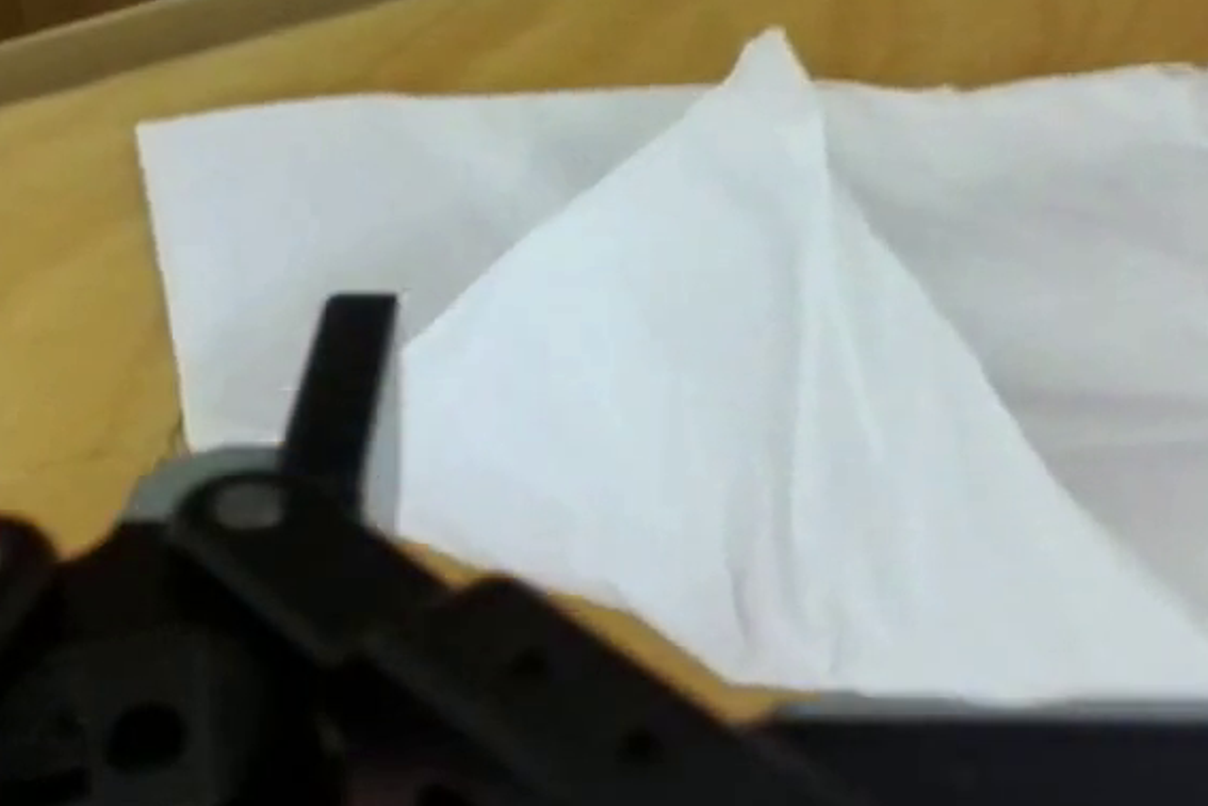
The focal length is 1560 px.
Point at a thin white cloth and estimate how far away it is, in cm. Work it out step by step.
Location: (829, 320)
Endpoints: (720, 674), (755, 42)
Apparent span = √((755 - 720)² + (674 - 42)²) = 633 px
Actual span ≈ 12.2 cm
Depth = focal length · actual span / apparent span = 1560 · 12.2 / 633 = 30.1 cm
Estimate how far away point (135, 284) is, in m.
0.291
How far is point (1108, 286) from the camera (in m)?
0.287
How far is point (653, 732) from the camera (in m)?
0.085
